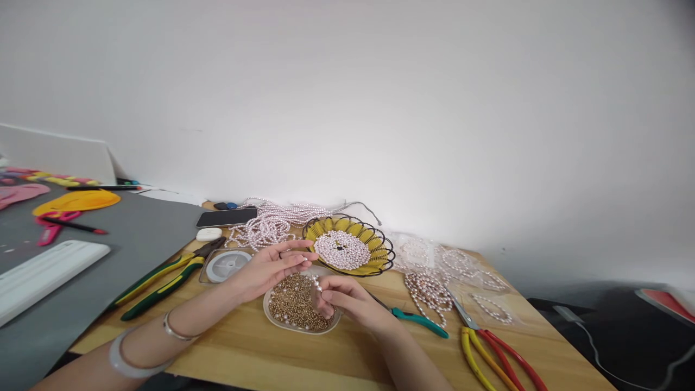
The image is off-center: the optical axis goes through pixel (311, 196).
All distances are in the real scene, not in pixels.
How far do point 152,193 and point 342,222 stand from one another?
592mm

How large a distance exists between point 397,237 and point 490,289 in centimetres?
23.9

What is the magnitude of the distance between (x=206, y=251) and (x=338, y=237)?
12.21 inches

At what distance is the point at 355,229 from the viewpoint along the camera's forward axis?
0.476m

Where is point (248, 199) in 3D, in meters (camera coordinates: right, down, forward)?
(-0.197, 0.014, 0.531)

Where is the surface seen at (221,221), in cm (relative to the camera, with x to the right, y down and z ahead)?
(-52.7, 19.7, 100.1)

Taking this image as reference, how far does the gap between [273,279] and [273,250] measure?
58 millimetres

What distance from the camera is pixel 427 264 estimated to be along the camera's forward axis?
0.422 m

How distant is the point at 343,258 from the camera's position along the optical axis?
0.389 metres

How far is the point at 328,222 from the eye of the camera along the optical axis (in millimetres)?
475

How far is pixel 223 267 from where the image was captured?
33.0cm

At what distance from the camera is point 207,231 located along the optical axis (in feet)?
1.312

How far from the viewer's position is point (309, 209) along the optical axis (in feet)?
1.570

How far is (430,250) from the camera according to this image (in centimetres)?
46.3

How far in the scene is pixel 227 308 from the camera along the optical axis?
0.755ft

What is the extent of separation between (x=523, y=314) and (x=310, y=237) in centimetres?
49.7

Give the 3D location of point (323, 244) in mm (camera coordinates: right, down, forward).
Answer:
(31, 159, 419)
